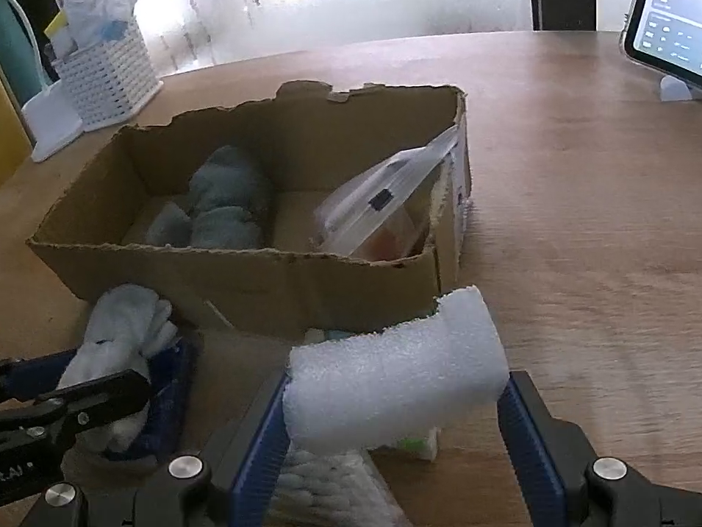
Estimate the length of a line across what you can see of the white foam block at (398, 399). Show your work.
Physical span ≈ 2.8 cm
Endpoints: (375, 334), (411, 436)
Span in pixels = sqrt((411 - 375)^2 + (436 - 334)^2) = 108 px
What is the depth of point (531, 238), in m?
0.24
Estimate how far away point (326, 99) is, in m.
0.24
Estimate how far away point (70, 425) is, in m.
0.13
